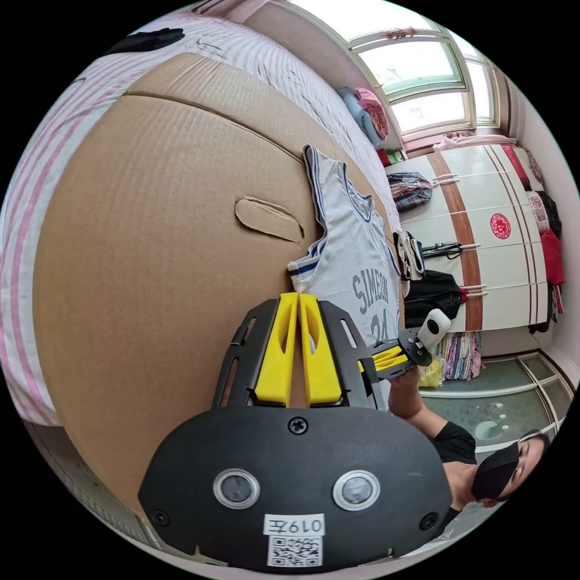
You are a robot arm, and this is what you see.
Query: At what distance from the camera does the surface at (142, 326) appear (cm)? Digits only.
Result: 11.4
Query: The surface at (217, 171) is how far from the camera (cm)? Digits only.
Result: 17.7
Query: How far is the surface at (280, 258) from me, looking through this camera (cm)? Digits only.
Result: 24.6
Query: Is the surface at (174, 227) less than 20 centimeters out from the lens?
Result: Yes.
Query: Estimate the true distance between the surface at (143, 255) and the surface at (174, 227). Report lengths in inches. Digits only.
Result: 1.7
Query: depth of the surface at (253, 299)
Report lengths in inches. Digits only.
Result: 8.1
